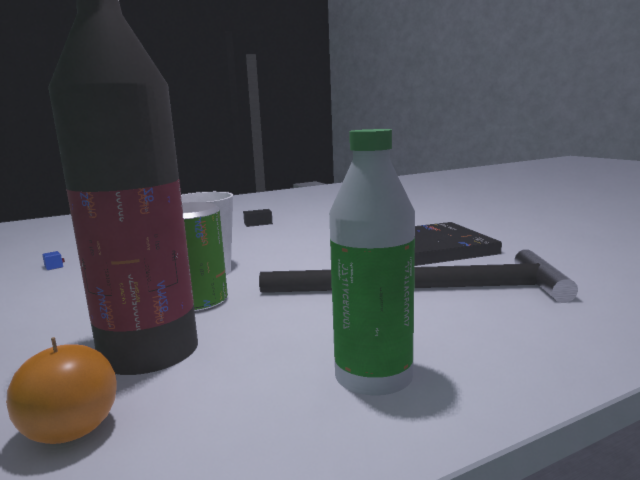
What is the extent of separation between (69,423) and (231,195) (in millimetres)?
372

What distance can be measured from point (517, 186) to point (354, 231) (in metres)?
0.997

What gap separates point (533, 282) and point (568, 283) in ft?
0.164

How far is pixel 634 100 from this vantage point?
290.3 centimetres

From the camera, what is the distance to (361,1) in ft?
12.840

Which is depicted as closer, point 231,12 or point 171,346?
point 171,346

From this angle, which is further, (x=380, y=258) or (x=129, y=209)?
(x=129, y=209)

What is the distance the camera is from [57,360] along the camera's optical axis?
0.312 metres

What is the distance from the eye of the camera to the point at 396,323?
351 mm

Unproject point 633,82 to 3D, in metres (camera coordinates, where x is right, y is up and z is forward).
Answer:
(1.865, 0.937, 2.886)

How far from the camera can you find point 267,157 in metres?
3.829

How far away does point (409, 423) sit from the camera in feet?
1.082

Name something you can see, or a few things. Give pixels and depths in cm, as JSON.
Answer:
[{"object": "bottle", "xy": [123, 192], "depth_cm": 36.8}, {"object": "block", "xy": [257, 217], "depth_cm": 90.5}]

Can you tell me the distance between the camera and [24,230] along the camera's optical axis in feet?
3.121

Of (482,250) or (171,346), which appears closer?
(171,346)

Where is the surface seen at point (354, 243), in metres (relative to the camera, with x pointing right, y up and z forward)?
(0.024, -0.002, 0.336)

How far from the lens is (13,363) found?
0.433m

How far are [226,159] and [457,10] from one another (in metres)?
1.959
